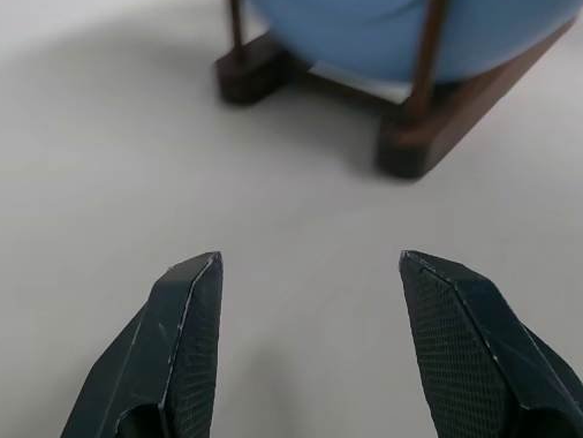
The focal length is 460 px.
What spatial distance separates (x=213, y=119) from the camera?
0.756ft

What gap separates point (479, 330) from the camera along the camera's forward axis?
6.9cm

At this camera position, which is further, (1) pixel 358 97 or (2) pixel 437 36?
(1) pixel 358 97

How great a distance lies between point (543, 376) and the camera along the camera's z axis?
63mm

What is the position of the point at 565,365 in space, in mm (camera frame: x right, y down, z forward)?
(39, 21, 66)

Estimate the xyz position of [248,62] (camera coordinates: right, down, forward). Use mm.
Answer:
(-22, -78, 227)

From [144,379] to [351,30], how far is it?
6.30 inches

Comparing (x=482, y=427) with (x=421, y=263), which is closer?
(x=482, y=427)

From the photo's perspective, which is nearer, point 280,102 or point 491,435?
point 491,435

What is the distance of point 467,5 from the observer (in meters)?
0.152

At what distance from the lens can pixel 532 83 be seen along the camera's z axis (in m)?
0.255

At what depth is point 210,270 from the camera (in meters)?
0.090

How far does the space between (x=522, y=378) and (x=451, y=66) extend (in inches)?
5.52

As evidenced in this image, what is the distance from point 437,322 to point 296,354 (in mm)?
54

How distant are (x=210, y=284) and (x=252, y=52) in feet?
0.571

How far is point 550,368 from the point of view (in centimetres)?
6.5

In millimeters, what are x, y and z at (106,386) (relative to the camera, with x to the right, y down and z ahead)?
(-26, 23, 61)

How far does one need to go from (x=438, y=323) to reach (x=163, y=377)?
1.94 inches

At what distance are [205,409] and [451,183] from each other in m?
0.151

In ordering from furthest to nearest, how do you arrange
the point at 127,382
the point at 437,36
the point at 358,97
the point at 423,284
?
1. the point at 358,97
2. the point at 437,36
3. the point at 423,284
4. the point at 127,382

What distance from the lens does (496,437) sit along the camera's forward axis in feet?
0.209

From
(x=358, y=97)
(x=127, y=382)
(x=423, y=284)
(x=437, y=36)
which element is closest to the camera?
(x=127, y=382)

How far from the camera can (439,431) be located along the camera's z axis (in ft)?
0.274
